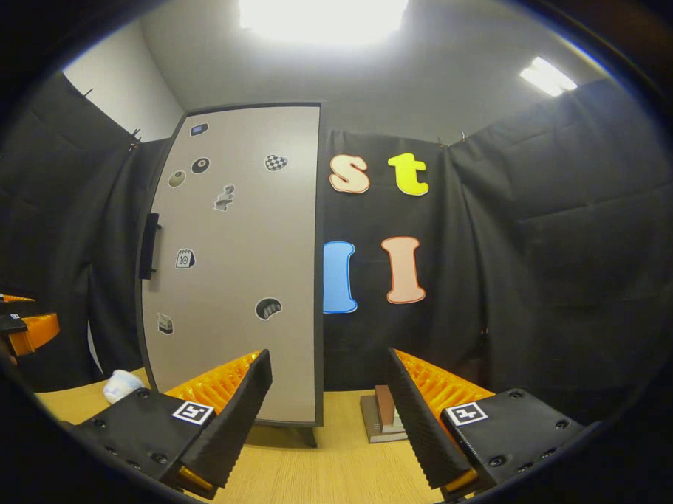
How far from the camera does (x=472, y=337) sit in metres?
0.70

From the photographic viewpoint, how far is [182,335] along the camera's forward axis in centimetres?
35.8

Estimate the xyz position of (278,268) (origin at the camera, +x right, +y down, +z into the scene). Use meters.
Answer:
(-0.100, 0.032, 0.401)

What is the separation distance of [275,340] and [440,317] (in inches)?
27.62

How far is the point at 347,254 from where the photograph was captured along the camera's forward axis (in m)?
0.92

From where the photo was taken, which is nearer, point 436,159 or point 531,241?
point 531,241

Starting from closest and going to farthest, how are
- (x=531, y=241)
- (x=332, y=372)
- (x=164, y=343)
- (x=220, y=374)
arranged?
(x=220, y=374)
(x=164, y=343)
(x=531, y=241)
(x=332, y=372)

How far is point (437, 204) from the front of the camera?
40.22 inches

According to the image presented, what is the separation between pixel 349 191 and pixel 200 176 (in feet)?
2.34

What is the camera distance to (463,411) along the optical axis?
0.201 ft

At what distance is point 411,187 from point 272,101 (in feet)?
2.52

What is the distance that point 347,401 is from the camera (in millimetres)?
619

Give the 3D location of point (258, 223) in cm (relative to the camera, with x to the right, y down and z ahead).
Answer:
(-14.3, -5.8, 41.2)

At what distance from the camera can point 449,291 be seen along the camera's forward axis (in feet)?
2.76

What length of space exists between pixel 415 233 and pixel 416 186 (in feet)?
0.88

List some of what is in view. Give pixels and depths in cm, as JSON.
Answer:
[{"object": "books", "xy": [385, 413], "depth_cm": 47.9}]

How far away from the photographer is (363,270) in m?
0.98

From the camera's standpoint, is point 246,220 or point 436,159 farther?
point 436,159
